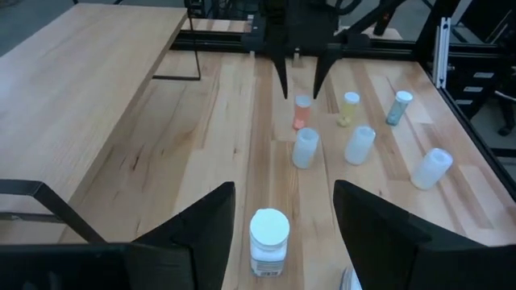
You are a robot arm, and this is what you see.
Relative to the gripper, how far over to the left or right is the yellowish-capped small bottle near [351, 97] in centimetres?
Right: 14.3 centimeters
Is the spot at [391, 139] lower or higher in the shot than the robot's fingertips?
Higher
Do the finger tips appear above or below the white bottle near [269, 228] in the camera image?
Above
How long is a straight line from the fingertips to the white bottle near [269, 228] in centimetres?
15.8 centimeters
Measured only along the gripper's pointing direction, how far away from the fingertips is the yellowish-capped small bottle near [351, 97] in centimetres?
34.6 centimeters
